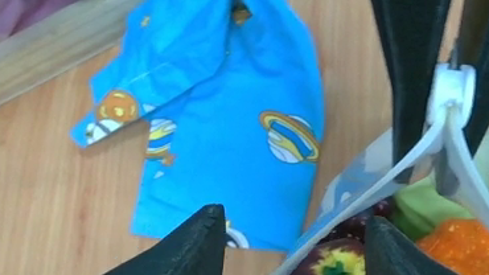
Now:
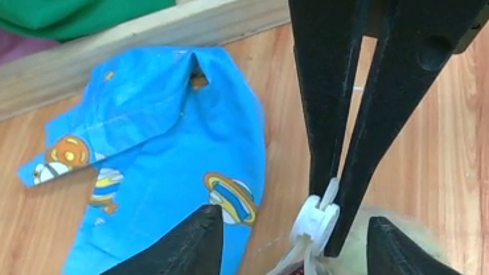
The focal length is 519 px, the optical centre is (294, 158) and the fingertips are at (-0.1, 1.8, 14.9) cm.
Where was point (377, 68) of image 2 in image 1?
out of view
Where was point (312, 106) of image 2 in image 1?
[399, 36]
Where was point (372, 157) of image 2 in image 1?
out of view
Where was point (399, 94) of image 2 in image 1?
out of view
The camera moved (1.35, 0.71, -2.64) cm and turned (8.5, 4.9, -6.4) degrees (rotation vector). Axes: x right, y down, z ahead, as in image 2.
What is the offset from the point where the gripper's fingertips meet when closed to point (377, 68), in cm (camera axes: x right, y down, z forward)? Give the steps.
In image 1: out of view, so can't triangulate
Depth ≈ 13.0 cm
Right of the camera = (x − centre x) × depth / focal length = (377 − 294) × 13.0 / 519 = 2.1 cm
Down from the camera = (y − centre y) × depth / focal length = (68 − 158) × 13.0 / 519 = -2.3 cm
Offset = (right, down, depth) − fingertips = (2.1, -2.3, 13.0) − (-0.1, 1.8, 14.9) = (2.2, -4.1, -1.9) cm
Would closing now pinch that exact spot? no
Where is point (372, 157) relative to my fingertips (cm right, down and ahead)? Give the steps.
In image 1: out of view, so can't triangulate
Depth ≈ 14.6 cm
Right of the camera = (x − centre x) × depth / focal length = (372 − 294) × 14.6 / 519 = 2.2 cm
Down from the camera = (y − centre y) × depth / focal length = (157 − 158) × 14.6 / 519 = 0.0 cm
Offset = (right, down, depth) − fingertips = (2.2, 0.0, 14.6) − (-0.1, 1.8, 14.9) = (2.3, -1.8, -0.3) cm
Would closing now pinch that exact spot? maybe
